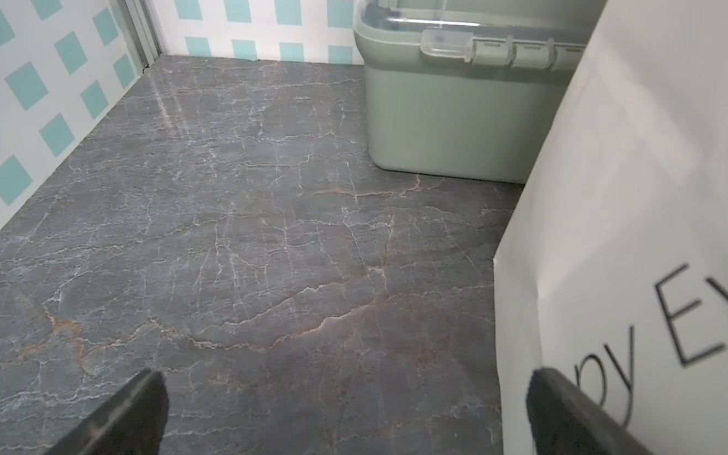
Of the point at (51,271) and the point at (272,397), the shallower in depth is the point at (272,397).
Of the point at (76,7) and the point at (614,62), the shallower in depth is the point at (614,62).
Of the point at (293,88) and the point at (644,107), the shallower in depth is the point at (644,107).
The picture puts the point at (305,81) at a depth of thirty-eight centimetres.
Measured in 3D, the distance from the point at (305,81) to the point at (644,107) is thirty-three centimetres.
